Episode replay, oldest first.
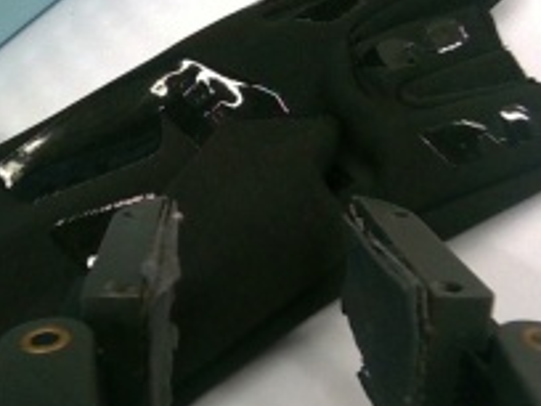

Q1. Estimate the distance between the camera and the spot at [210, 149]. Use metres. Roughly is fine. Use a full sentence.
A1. Looking through the camera, the spot at [210, 149] is about 0.13 m away.

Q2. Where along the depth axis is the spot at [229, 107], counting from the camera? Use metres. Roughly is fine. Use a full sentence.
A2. From the look of it, the spot at [229, 107] is 0.15 m from the camera.

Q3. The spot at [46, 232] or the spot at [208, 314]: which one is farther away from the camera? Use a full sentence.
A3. From the camera's viewpoint, the farther of the spot at [46, 232] and the spot at [208, 314] is the spot at [46, 232].

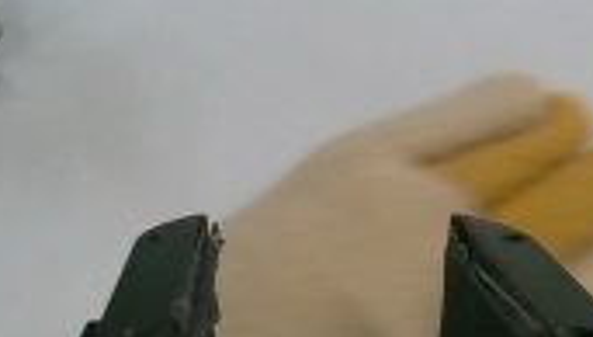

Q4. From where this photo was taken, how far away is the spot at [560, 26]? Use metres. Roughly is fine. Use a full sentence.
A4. The z-distance from the camera to the spot at [560, 26] is 0.23 m.

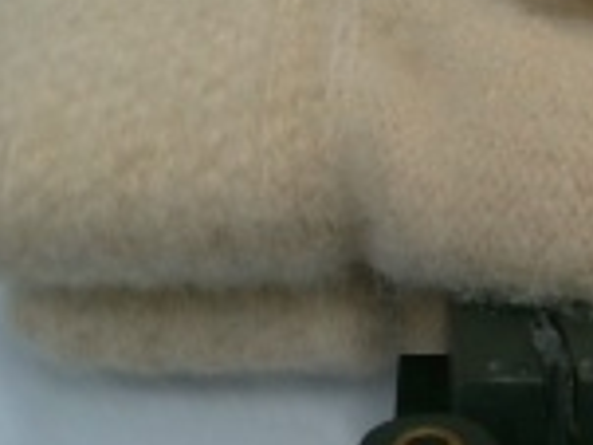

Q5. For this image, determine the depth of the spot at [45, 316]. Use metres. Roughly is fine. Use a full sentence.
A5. Measured from the camera, the spot at [45, 316] is 0.12 m away.

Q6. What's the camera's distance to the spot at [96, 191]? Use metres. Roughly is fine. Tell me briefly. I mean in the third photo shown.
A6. The spot at [96, 191] is at a depth of 0.10 m.

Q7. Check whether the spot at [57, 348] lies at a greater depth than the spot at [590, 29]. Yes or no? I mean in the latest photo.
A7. Yes

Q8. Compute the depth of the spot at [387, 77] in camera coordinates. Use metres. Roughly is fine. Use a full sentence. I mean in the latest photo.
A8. Seen from the camera, the spot at [387, 77] lies at a depth of 0.10 m.

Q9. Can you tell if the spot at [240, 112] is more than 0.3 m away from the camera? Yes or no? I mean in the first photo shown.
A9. No

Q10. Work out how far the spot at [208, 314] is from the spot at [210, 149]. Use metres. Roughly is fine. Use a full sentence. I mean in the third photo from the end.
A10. The real-world distance between the spot at [208, 314] and the spot at [210, 149] is approximately 0.04 m.

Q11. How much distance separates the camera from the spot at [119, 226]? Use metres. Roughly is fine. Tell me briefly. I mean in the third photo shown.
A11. The spot at [119, 226] sits 0.10 m from the camera.

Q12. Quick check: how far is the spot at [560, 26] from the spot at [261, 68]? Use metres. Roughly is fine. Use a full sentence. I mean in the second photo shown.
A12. The actual distance between the spot at [560, 26] and the spot at [261, 68] is close to 0.09 m.

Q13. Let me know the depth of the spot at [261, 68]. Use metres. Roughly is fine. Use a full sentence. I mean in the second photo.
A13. Measured from the camera, the spot at [261, 68] is 0.23 m away.

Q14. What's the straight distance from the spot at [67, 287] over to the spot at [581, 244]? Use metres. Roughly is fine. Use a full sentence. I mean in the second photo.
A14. The distance of the spot at [67, 287] from the spot at [581, 244] is about 0.12 m.

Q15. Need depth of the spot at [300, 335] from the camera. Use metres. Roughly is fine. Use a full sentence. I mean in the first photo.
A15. Measured from the camera, the spot at [300, 335] is 0.13 m away.

